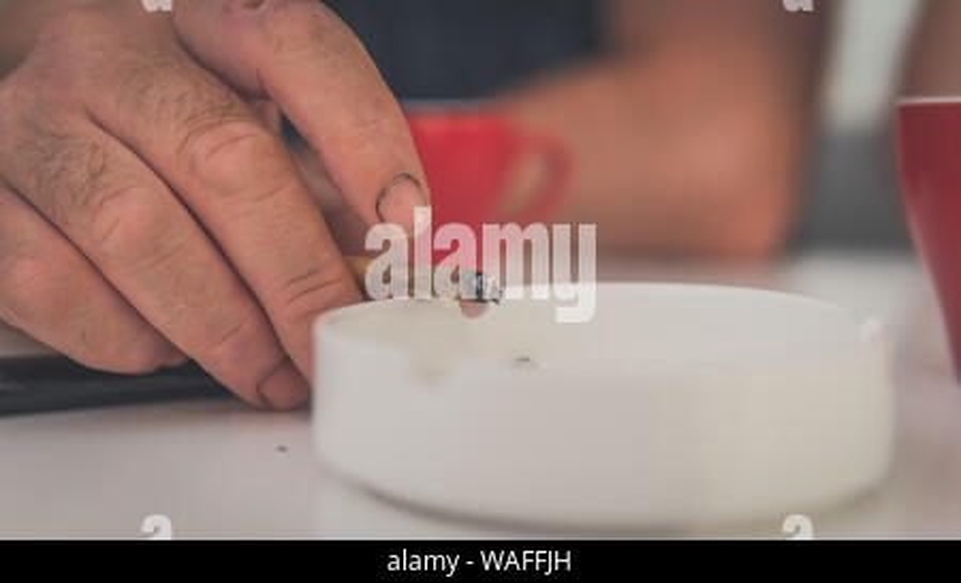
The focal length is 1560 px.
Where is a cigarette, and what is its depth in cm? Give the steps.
Pixel: (453, 274)
Endpoints: (349, 265), (500, 291)
Size in pixels = √((500 - 349)² + (291 - 265)²) = 153 px
Real size ≈ 2.9 cm
Depth = focal length · real size / size in pixels = 1560 · 2.9 / 153 = 29.6 cm
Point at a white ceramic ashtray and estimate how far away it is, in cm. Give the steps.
Pixel: (609, 404)
Endpoints: (314, 404), (891, 408)
Size in pixels = √((891 - 314)² + (408 - 404)²) = 577 px
Real size ≈ 9.2 cm
Depth = focal length · real size / size in pixels = 1560 · 9.2 / 577 = 24.9 cm
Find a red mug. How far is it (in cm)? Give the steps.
Pixel: (483, 165)
Endpoints: (411, 129), (562, 197)
Size in pixels = √((562 - 411)² + (197 - 129)²) = 166 px
Real size ≈ 5.3 cm
Depth = focal length · real size / size in pixels = 1560 · 5.3 / 166 = 49.8 cm
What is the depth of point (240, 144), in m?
0.30
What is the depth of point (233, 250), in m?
0.30
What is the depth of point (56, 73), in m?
0.31
